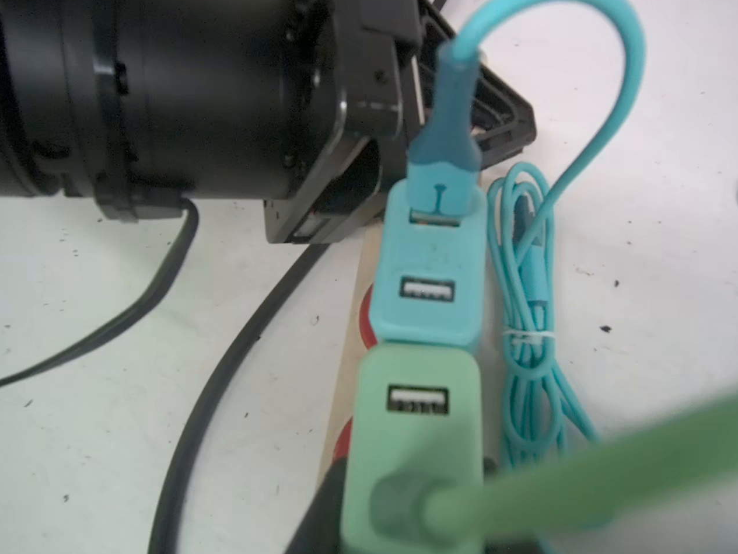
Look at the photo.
Report the depth difference of pixel (139, 407) with respect to pixel (191, 174). (Unit: cm)
7.3 cm.
I need the actual distance from pixel (53, 105) to pixel (513, 348), not the on-screen one. (Unit: cm)
14.9 cm.
Looking at this photo, what's the depth of pixel (384, 62) (cm)?
8.0 cm.
Tell me the distance from the camera to pixel (53, 105). (Unit: cm)
8.9 cm.
So how far away from us is pixel (513, 348) in this picture (cm)?
14.8 cm.
What is the distance between the camera and pixel (111, 107) (cm)?
9.0 cm.
